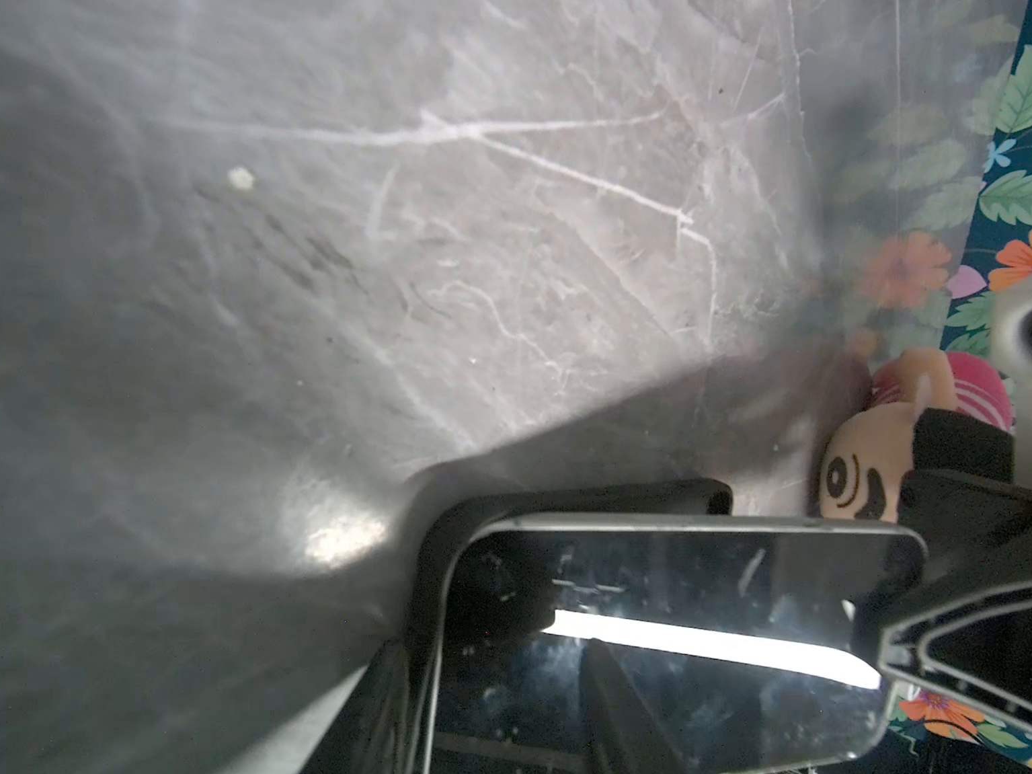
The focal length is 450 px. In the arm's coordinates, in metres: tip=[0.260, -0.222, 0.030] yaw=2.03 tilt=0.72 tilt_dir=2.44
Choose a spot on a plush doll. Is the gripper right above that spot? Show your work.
Plush doll: at (936, 418)
Going straight down, the gripper lands at: (479, 655)
Offset right in the picture ≈ 0.278 m
Offset up in the picture ≈ 0.016 m
Picture right, in the arm's axes = (cos(yaw), sin(yaw)) = (cos(2.03), sin(2.03)) = (-0.443, 0.896)
Picture up, in the arm's axes = (-sin(yaw), cos(yaw)) = (-0.896, -0.443)
Move = offset right * picture right + offset up * picture up = 0.278 * (-0.443, 0.896) + 0.016 * (-0.896, -0.443) = (-0.137, 0.242) m
Goal = tip + move = (0.260, -0.222) + (-0.137, 0.242) = (0.123, 0.020) m
Length of the move = sqrt((-0.137)^2 + 0.242^2) = 0.278 m
Lined up (within 0.02 m)? 0.278 >= 0.02, so no
